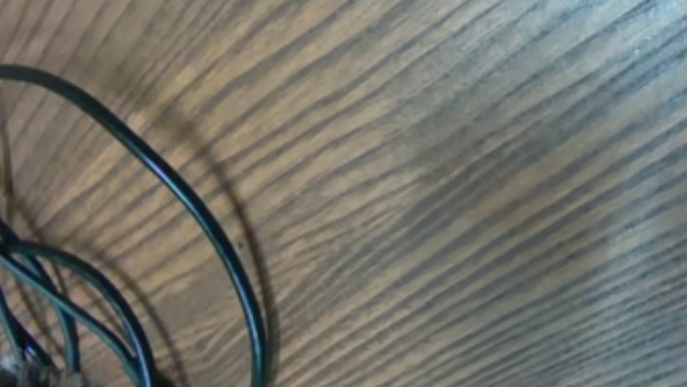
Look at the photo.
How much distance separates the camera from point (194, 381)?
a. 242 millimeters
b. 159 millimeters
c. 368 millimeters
a. 242 millimeters
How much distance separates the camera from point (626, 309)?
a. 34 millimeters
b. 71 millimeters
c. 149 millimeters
c. 149 millimeters
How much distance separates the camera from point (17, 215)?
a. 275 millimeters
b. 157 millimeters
a. 275 millimeters
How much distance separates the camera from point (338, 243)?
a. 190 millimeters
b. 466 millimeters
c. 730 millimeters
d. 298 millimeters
a. 190 millimeters
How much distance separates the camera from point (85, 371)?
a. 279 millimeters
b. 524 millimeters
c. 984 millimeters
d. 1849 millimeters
a. 279 millimeters
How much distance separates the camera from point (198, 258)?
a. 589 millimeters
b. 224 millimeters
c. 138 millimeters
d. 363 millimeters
b. 224 millimeters
